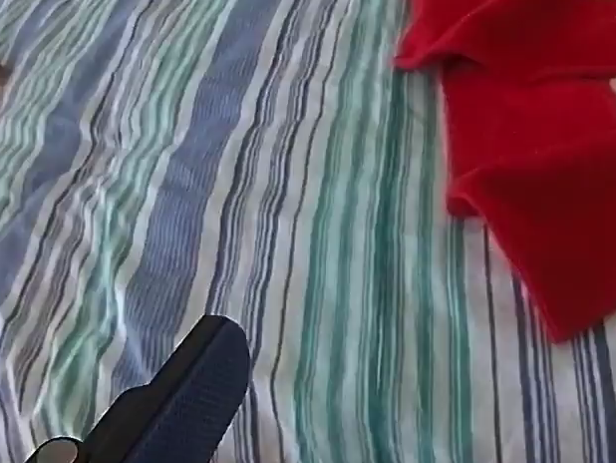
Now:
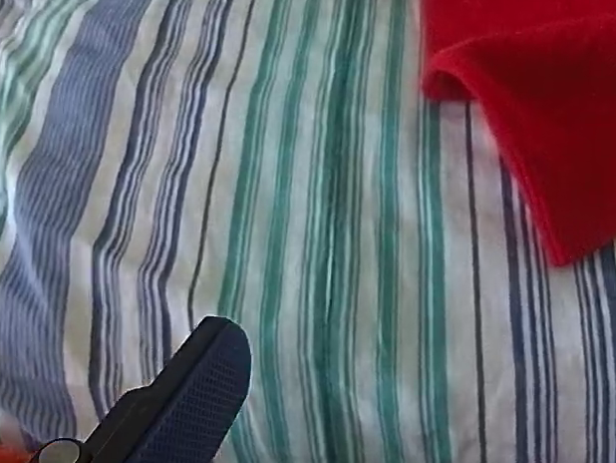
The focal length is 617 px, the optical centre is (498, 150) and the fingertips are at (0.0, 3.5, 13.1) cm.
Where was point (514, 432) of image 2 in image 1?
out of view
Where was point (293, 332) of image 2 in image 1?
[352, 404]
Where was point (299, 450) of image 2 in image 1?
out of view
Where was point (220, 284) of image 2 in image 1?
[295, 371]
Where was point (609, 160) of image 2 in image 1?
[595, 255]
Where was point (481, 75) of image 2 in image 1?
[487, 198]
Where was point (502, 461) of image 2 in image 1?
out of view
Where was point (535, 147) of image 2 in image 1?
[534, 252]
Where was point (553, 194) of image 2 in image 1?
[550, 288]
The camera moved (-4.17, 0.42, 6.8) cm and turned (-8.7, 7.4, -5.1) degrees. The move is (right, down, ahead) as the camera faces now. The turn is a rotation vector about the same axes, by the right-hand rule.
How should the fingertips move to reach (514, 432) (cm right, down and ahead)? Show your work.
In image 1: out of view, so can't triangulate
Depth ≈ 22.5 cm
Right of the camera ≈ 0.6 cm
Down from the camera ≈ 11.1 cm
From the fingertips = (right, down, depth) - fingertips = (0.6, 11.1, 22.5) - (0.0, 3.5, 13.1) = (0.6, 7.6, 9.4) cm
Between the fingers? no
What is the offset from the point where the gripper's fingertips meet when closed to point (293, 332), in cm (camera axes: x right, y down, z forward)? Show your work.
In image 1: (352, 404)
Lens distortion: too large to triangulate
Depth ≈ 23.9 cm
Right of the camera ≈ -8.6 cm
Down from the camera ≈ 7.6 cm
From the fingertips = (right, down, depth) - fingertips = (-8.6, 7.6, 23.9) - (0.0, 3.5, 13.1) = (-8.6, 4.1, 10.8) cm
Between the fingers? no
